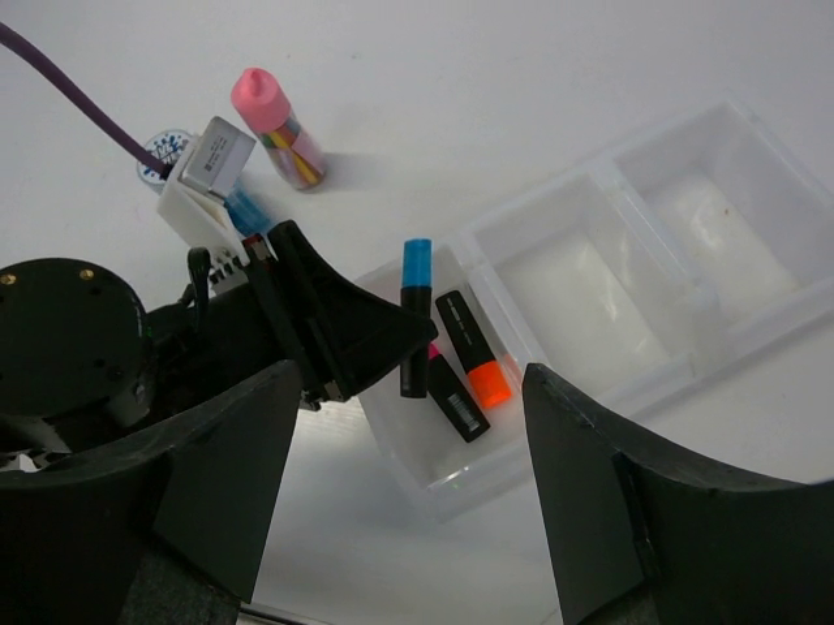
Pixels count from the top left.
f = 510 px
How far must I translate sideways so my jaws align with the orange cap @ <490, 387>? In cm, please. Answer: Right: 5.5 cm.
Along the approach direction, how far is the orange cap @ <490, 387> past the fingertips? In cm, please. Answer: About 13.6 cm.
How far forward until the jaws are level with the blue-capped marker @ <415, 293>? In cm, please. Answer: About 12.9 cm.
